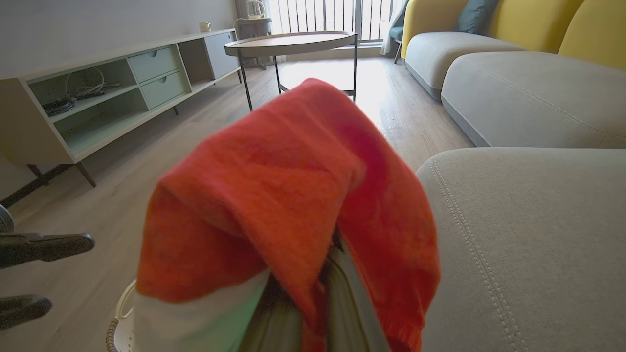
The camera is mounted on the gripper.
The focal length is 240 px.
Looking at this photo, what's the depth of the point at 493,302?
9.4 inches
For this image, determine the depth of the point at 91,145.
44.1 inches
From the camera's viewpoint, is the point at 547,297 closer in than the point at 122,53? Reply YES or NO.
YES
In three-dimensional space, how far apart are the point at 105,189 and the point at 572,171?
62.3 inches
